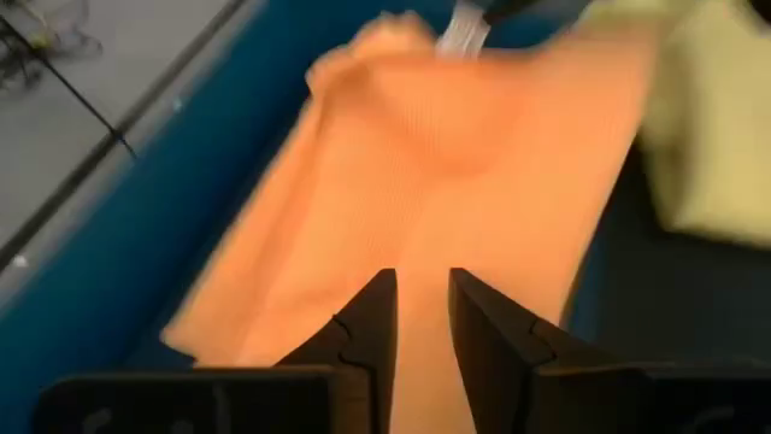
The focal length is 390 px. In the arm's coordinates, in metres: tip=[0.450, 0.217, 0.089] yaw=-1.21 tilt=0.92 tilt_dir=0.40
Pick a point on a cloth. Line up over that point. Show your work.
Cloth: at (446, 166)
Spot straight below the gripper: (422, 320)
Gap right in the picture ≈ 0.012 m
Gap up in the picture ≈ 0.061 m
Picture right, in the arm's axes = (cos(yaw), sin(yaw)) = (cos(-1.21), sin(-1.21)) = (0.353, -0.936)
Picture up, in the arm's axes = (-sin(yaw), cos(yaw)) = (0.936, 0.353)
Move = gap right * picture right + gap up * picture up = 0.012 * (0.353, -0.936) + 0.061 * (0.936, 0.353) = (0.061, 0.010) m
Goal = tip + move = (0.450, 0.217) + (0.061, 0.010) = (0.511, 0.227) m
Length of the move = sqrt(0.061^2 + 0.010^2) = 0.062 m
Lined up before moving (within 0.02 m)? 0.062 >= 0.02, so no
